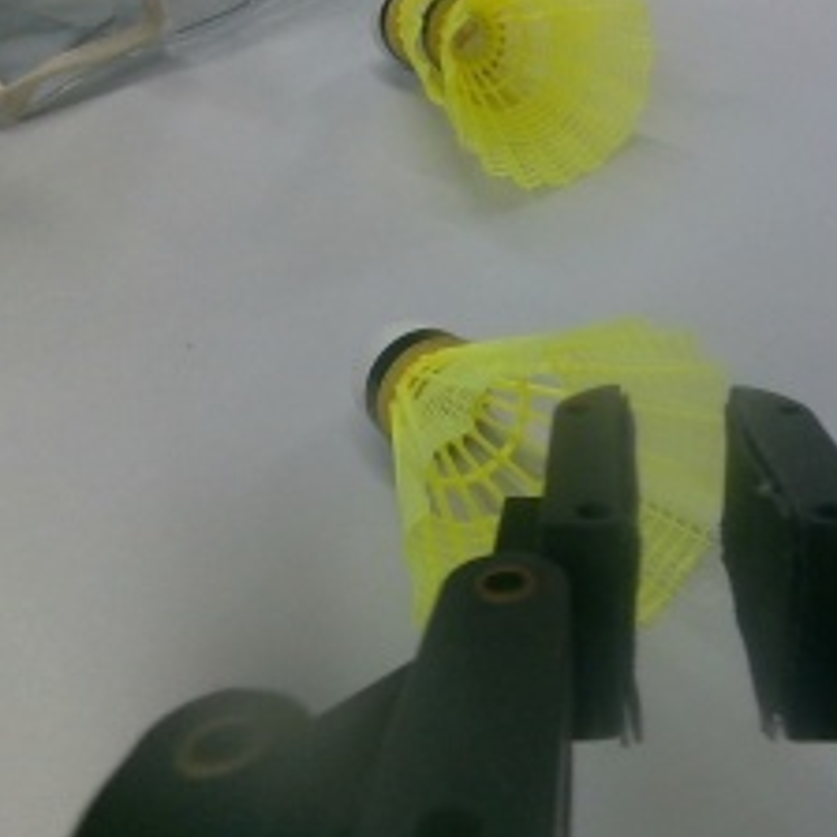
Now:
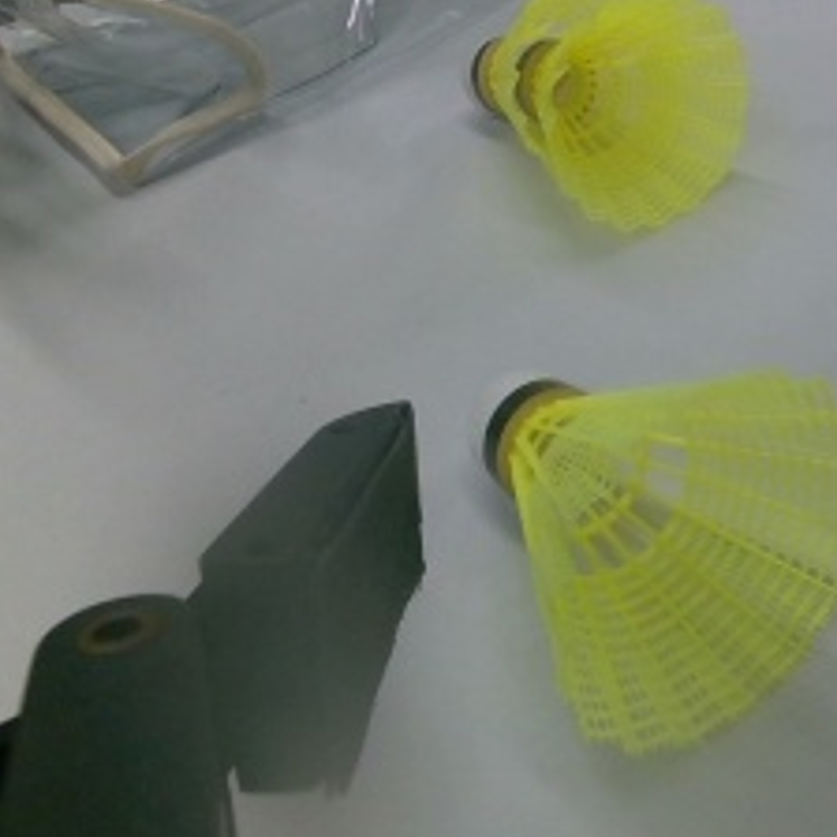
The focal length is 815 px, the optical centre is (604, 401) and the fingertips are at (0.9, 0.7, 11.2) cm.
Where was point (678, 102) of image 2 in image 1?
[584, 61]
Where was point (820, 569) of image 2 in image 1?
[688, 518]
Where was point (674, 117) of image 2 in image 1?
[580, 76]
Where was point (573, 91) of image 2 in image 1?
[481, 45]
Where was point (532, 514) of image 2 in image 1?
[403, 459]
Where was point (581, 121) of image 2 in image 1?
[488, 75]
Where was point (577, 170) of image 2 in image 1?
[480, 124]
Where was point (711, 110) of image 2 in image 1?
[617, 71]
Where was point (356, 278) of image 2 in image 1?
[250, 224]
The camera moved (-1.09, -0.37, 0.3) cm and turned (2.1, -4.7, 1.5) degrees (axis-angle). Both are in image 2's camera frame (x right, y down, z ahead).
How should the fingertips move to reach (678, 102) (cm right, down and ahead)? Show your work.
Match in image 1: (584, 61)
Lens distortion: small
Without the rotation = (584, 61) rotated by (-2.1, 4.7, -1.5) degrees = (642, 95)
Parallax in x = 642 − 678 = -36 px
Pixels from centre = 642 − 604 = 38 px
Depth = (focal length × move right − pixels from centre × move ahead) / parallax = (815 × (-1.09) − 38 × 0.3) / (-36) = (-888.35 − 11.4) / (-36) = -899.75 / (-36) = 25.0 cm
Right of the camera = (x − centre x) × depth / focal length = (678 − 604) × 25.0 / 815 = 2.3 cm
Down from the camera = (y − centre y) × depth / focal length = (102 − 401) × 25.0 / 815 = -9.2 cm
From the fingertips = (right, down, depth) − fingertips = (2.3, -9.2, 25.0) − (0.9, 0.7, 11.2) = (1.4, -9.9, 13.8) cm
If I closed now, would that point be between the fingertips? no
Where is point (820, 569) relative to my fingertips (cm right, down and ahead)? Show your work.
Match in image 1: (688, 518)
Lens distortion: small
Without the rotation = (688, 518) rotated by (-2.1, 4.7, -1.5) degrees = (761, 547)
Parallax in x = 761 − 820 = -59 px
Pixels from centre = 761 − 604 = 157 px
Depth = (focal length × move right − pixels from centre × move ahead) / parallax = (815 × (-1.09) − 157 × 0.3) / (-59) = (-888.35 − 47.1) / (-59) = -935.45 / (-59) = 15.9 cm
Right of the camera = (x − centre x) × depth / focal length = (820 − 604) × 15.9 / 815 = 4.2 cm
Down from the camera = (y − centre y) × depth / focal length = (569 − 401) × 15.9 / 815 = 3.3 cm
From the fingertips = (right, down, depth) − fingertips = (4.2, 3.3, 15.9) − (0.9, 0.7, 11.2) = (3.3, 2.6, 4.7) cm
If I closed now, would that point be between the fingertips? no
